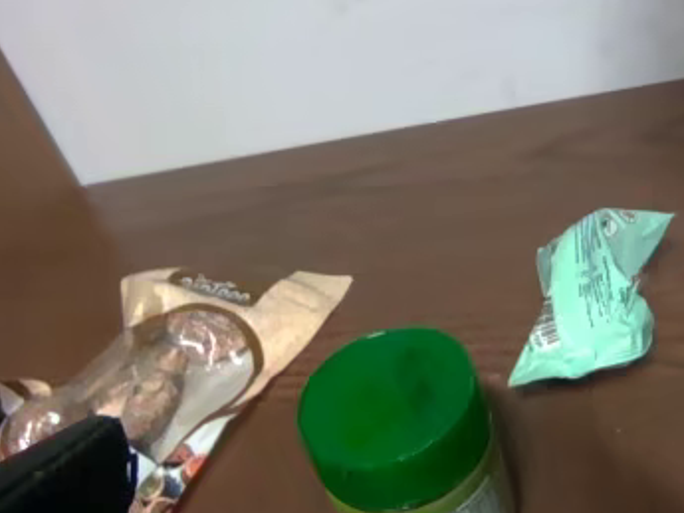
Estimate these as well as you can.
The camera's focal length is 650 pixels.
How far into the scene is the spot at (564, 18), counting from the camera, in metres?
0.538 metres
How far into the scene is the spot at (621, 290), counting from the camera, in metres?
0.281 metres
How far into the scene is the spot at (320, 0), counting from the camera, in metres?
0.586 metres
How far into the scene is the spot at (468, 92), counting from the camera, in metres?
0.601 metres
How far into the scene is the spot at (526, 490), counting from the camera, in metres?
0.271 metres
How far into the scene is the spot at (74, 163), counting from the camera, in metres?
0.769 metres
